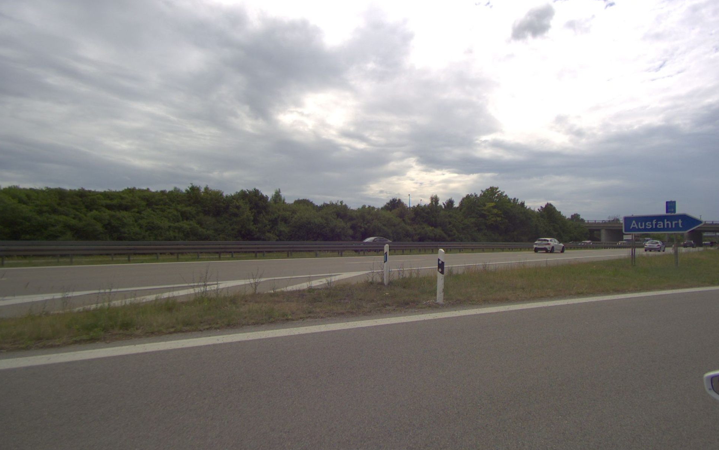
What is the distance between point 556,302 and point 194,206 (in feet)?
124

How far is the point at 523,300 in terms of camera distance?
769 centimetres

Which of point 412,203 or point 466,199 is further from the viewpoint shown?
point 466,199

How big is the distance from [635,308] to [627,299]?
3.88 feet

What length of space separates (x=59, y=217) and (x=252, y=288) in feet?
98.4

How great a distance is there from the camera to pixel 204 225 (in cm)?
3761

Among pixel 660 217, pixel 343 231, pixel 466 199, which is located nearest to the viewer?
pixel 660 217

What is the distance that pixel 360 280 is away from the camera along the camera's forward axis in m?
9.73

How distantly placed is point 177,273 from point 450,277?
816 centimetres

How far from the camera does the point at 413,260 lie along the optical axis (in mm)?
18428

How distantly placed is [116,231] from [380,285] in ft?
99.6

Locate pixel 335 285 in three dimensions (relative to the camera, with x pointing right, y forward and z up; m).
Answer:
(-0.59, 9.05, -1.41)

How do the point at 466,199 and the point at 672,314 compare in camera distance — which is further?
the point at 466,199

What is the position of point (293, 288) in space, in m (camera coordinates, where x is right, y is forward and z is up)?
(-1.50, 8.41, -1.39)

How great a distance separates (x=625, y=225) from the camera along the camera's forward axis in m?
21.1

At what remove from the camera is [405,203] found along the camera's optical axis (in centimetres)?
6514

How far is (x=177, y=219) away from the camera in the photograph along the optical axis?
34987 mm

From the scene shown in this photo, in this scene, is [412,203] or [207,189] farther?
[412,203]

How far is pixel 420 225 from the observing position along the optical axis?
63444 mm

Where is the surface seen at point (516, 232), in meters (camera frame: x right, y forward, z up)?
(33.66, 79.17, -1.52)

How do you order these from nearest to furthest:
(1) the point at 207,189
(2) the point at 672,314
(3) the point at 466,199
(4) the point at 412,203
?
1. (2) the point at 672,314
2. (1) the point at 207,189
3. (4) the point at 412,203
4. (3) the point at 466,199

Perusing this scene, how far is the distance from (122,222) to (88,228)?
261 cm

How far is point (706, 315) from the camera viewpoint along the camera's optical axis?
6.74 m
